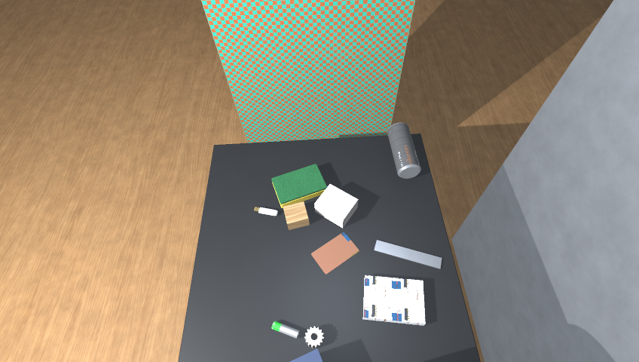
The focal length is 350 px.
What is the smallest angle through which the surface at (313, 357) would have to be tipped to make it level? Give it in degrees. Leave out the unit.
0
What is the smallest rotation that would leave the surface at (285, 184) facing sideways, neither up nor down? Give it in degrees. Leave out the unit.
90
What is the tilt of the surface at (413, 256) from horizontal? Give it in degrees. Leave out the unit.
1
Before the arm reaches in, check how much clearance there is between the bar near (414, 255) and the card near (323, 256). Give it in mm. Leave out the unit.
31
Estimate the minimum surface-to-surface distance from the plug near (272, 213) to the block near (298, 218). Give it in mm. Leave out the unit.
14
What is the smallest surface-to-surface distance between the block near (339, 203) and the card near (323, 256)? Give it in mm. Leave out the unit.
9
